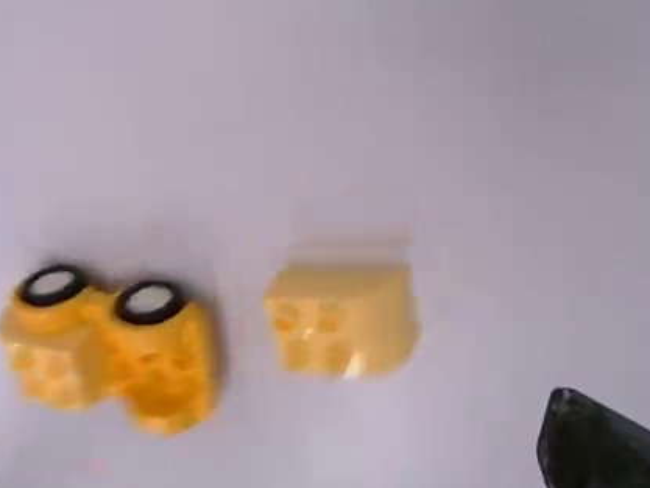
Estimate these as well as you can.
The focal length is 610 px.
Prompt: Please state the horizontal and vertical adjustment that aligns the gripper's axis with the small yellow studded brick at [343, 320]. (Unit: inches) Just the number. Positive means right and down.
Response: (1.3, 2.0)

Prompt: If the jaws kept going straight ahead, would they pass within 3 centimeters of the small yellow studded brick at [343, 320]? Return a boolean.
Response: false

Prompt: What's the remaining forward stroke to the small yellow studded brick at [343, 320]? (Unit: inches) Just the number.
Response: 3.7

